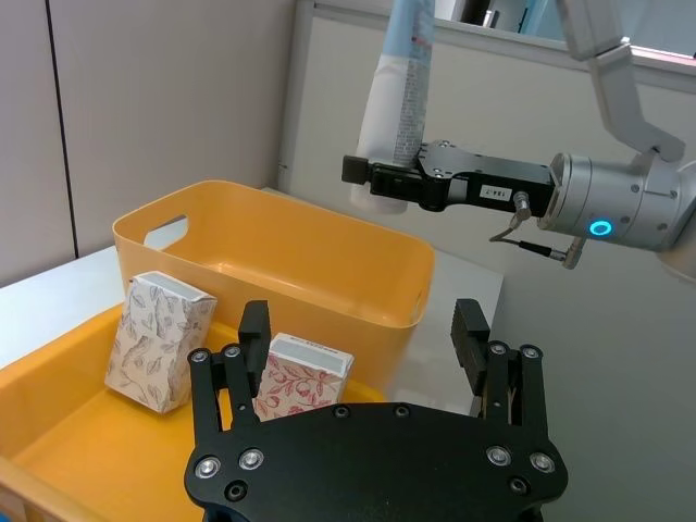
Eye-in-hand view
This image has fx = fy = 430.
- I need to know: is pixel (521,86) over 100 cm from the camera? (Y/N)
- N
- If I'm looking through this camera, how far away is pixel (233,373)?
- around 14.8 cm
- Compute the depth of pixel (591,143) in camera coordinates.
- around 58.3 cm
- Looking at this photo, what's the depth of pixel (539,129)?
- around 60.6 cm
- Pixel (417,476) to pixel (233,373), how far?
- around 7.3 cm
